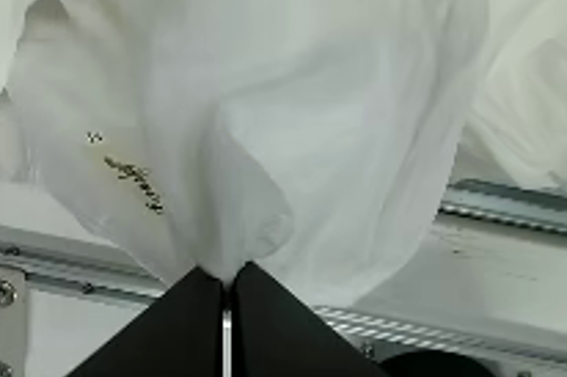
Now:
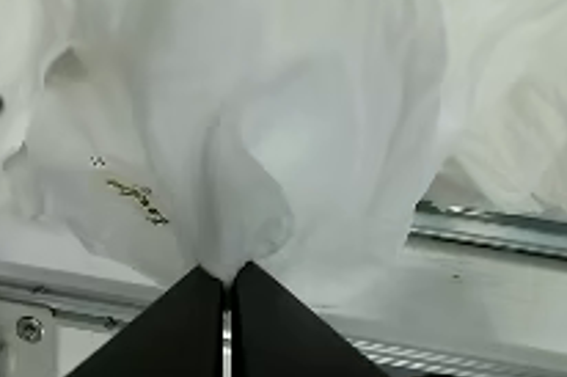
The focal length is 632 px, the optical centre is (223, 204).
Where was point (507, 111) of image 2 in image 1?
[535, 78]
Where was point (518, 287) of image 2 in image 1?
[520, 264]
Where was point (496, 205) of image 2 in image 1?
[513, 179]
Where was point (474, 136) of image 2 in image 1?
[497, 104]
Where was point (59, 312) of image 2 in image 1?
[32, 276]
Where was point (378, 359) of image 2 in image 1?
[365, 331]
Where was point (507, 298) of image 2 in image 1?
[507, 275]
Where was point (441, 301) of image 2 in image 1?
[439, 275]
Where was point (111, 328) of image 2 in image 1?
[87, 294]
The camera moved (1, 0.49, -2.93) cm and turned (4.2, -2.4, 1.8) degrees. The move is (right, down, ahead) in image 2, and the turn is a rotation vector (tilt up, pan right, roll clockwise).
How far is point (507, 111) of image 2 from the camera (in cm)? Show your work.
Match in image 1: (535, 78)
Lens distortion: small
With the camera's turn undone = (535, 78) rotated by (-4.2, 2.4, -1.8) degrees = (561, 113)
Shift in x = 561 - 507 = 54 px
Pixels from centre = 561 - 223 = 338 px
Depth = (focal length * move right - pixels from centre * move ahead) / shift = (632 * 1 - 338 * (-2.93)) / 54 = (632 - (-990.34)) / 54 = 1622.34 / 54 = 30.0 cm
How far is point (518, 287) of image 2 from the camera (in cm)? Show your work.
Match in image 1: (520, 264)
Lens distortion: small
With the camera's turn undone = (520, 264) rotated by (-4.2, 2.4, -1.8) degrees = (559, 303)
Shift in x = 559 - 518 = 41 px
Pixels from centre = 559 - 223 = 336 px
Depth = (focal length * move right - pixels from centre * move ahead) / shift = (632 * 1 - 336 * (-2.93)) / 41 = (632 - (-984.48)) / 41 = 1616.48 / 41 = 39.4 cm
